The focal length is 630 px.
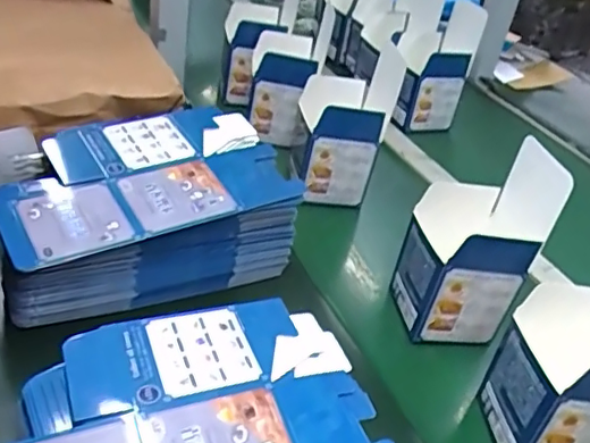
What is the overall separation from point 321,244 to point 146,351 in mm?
359

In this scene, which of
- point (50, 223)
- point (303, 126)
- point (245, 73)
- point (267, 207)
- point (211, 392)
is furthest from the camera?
point (245, 73)

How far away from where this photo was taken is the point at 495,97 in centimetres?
104.4

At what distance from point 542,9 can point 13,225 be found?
2.204 meters

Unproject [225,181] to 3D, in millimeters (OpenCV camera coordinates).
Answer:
(-64, -37, 578)

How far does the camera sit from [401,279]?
0.606 m

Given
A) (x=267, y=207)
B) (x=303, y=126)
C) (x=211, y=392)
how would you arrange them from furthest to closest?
(x=303, y=126), (x=267, y=207), (x=211, y=392)

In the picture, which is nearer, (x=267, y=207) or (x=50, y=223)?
(x=50, y=223)

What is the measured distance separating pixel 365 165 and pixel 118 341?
14.32 inches

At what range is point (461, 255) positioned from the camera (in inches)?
20.59

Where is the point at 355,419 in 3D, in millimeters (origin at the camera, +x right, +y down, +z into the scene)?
(40, 131, 419)

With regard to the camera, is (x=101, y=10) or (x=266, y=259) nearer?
(x=266, y=259)

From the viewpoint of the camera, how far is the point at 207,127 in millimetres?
619

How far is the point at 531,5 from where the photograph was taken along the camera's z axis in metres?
2.221

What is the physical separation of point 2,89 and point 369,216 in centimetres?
51.5

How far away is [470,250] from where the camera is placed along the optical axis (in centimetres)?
52.0

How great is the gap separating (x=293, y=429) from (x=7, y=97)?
0.474 metres

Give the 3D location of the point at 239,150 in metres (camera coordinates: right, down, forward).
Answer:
(-0.053, -0.068, 0.605)

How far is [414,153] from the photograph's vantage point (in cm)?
84.5

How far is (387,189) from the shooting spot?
2.977ft

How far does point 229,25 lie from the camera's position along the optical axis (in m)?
0.866

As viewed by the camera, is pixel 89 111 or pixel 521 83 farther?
pixel 521 83
